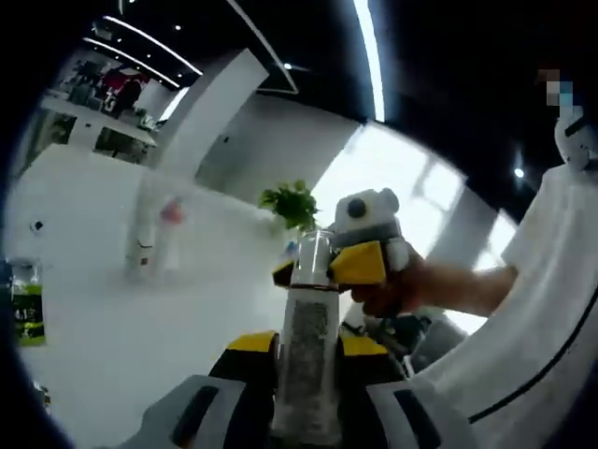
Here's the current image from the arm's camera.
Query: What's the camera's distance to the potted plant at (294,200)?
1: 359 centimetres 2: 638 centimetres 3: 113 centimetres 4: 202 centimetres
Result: 3
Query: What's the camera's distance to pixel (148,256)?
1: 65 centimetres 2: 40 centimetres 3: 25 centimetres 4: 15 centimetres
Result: 3
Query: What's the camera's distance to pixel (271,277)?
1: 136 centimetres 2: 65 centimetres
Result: 2
